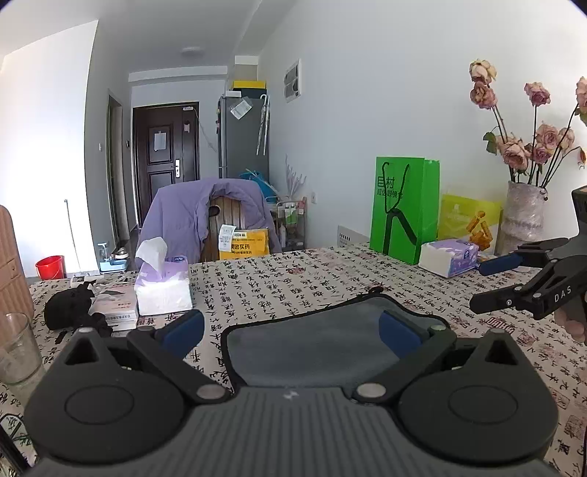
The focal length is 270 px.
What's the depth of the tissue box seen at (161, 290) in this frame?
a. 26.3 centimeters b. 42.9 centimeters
b
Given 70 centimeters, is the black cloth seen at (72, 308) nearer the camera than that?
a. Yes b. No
a
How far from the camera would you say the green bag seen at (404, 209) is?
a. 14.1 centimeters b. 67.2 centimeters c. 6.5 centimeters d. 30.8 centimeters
b
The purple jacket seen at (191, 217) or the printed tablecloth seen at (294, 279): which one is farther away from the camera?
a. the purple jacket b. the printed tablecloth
a
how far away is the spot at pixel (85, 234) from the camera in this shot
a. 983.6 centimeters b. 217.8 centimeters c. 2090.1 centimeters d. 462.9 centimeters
b
